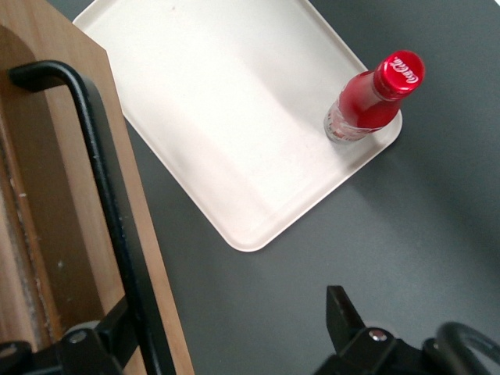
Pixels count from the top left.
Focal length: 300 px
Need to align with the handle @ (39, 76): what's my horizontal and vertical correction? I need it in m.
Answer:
0.079 m to the left, 0.103 m up.
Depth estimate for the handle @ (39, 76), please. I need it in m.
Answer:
0.124 m.
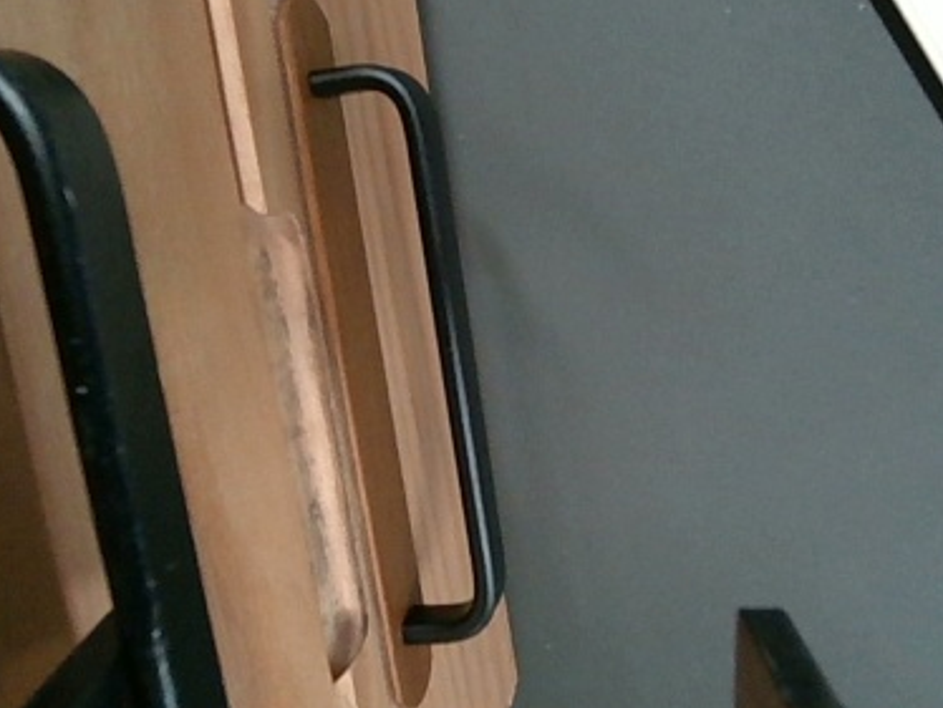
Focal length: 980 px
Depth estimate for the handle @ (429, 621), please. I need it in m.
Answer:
0.290 m.
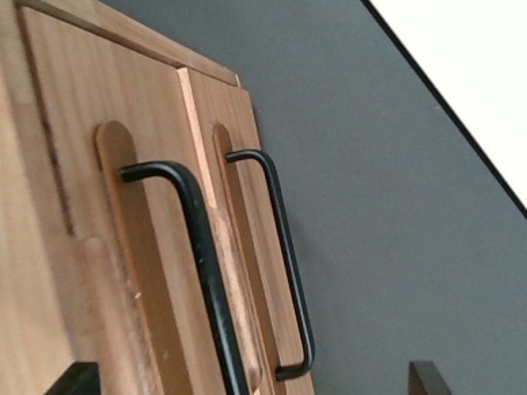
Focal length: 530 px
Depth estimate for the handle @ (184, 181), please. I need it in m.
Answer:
0.226 m.
